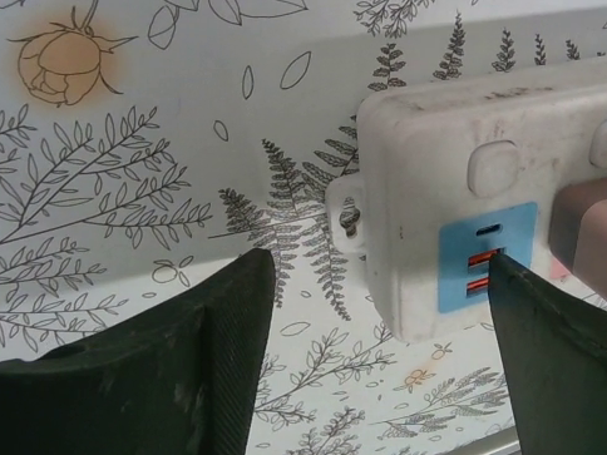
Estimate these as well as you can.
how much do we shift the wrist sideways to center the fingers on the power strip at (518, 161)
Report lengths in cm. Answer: Right by 3.9 cm
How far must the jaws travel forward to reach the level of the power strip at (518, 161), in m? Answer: 0.016 m
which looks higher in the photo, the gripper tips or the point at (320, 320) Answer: The gripper tips
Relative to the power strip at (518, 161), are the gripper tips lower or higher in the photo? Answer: Lower
